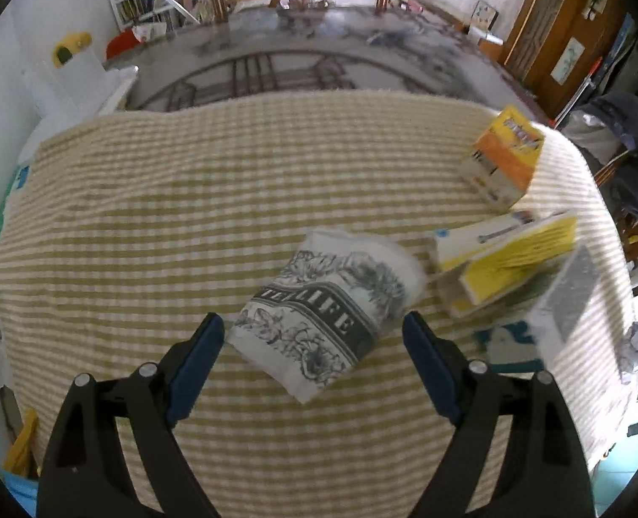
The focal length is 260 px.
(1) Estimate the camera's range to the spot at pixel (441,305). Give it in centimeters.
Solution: About 15.4 cm.
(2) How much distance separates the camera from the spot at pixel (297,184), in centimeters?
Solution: About 17.8 cm.
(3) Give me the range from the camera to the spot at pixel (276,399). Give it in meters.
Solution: About 0.132 m.
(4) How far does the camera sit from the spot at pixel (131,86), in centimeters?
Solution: About 20.0 cm.
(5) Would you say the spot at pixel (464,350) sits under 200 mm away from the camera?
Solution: Yes.
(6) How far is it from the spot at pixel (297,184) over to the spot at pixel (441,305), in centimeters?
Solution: About 12.8 cm.
